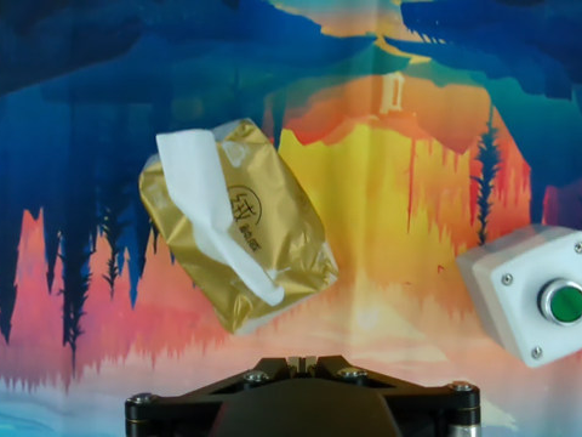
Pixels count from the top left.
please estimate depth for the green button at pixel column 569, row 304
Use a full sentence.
The picture puts the green button at pixel column 569, row 304 at a depth of 34.7cm.
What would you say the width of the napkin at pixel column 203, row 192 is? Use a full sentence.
The true width of the napkin at pixel column 203, row 192 is 9.7cm.
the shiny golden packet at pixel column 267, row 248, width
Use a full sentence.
The width across the shiny golden packet at pixel column 267, row 248 works out to 9.7cm.
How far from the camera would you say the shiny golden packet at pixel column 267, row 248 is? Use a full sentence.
The distance from the camera to the shiny golden packet at pixel column 267, row 248 is 35.6cm.
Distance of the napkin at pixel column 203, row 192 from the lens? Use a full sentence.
The picture puts the napkin at pixel column 203, row 192 at a depth of 32.6cm.
